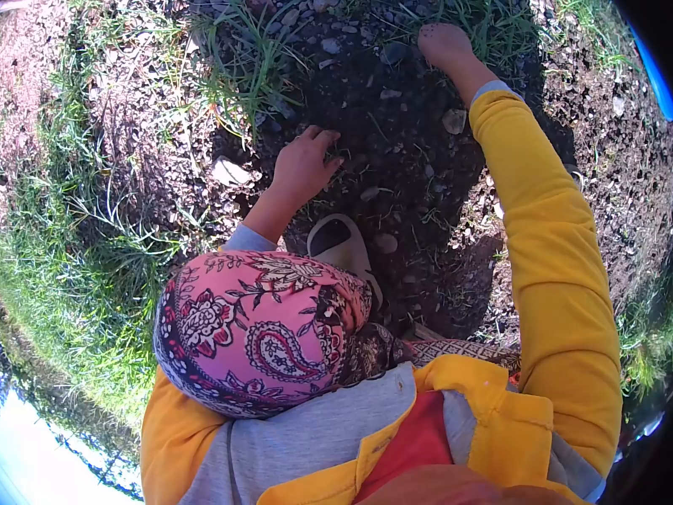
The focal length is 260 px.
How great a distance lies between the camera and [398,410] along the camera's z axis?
151mm

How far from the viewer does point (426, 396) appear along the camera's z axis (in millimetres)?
173

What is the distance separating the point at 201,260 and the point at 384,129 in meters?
0.35

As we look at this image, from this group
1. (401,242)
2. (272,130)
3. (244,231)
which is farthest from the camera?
(401,242)

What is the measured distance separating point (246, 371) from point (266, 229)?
0.748 ft

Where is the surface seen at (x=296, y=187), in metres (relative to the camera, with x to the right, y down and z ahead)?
(-0.052, -0.085, 0.329)

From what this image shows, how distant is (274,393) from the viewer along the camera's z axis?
6.05 inches

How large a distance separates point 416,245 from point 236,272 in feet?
1.40

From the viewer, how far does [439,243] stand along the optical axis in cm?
51.4

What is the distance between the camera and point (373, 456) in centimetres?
11.8

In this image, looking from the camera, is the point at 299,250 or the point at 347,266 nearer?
the point at 347,266

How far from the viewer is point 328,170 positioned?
0.37 metres

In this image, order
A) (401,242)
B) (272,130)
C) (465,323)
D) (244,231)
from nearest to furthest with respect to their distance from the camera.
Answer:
(244,231)
(272,130)
(401,242)
(465,323)

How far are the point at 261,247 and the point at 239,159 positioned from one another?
23.3 cm

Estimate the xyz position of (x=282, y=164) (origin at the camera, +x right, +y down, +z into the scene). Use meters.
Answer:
(-0.074, -0.124, 0.343)

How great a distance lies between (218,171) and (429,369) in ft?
1.49

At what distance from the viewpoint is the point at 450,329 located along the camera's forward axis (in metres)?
0.64

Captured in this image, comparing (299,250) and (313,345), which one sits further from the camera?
(299,250)

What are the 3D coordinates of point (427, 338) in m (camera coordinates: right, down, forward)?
(0.228, 0.207, 0.583)

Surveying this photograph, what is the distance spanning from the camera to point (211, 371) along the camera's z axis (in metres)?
0.13

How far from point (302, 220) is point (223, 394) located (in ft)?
1.27

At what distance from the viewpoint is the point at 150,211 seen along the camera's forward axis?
0.52 metres

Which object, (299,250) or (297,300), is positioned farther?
(299,250)
